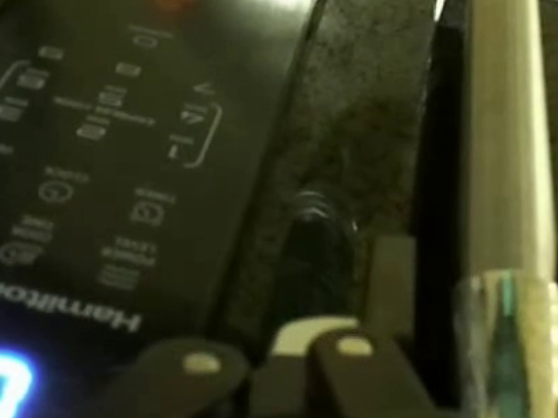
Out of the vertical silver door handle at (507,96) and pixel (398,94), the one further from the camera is pixel (398,94).
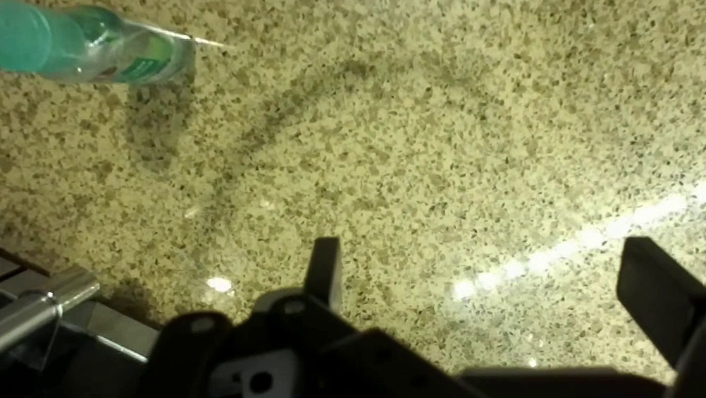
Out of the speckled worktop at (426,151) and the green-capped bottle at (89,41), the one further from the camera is the speckled worktop.
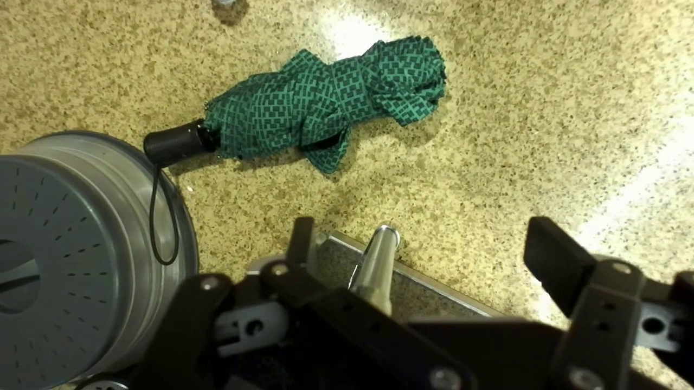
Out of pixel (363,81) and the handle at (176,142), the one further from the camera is the handle at (176,142).
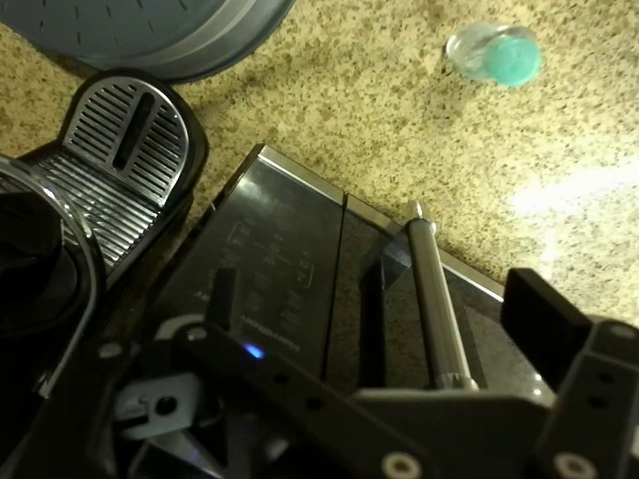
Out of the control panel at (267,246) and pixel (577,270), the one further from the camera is pixel (577,270).
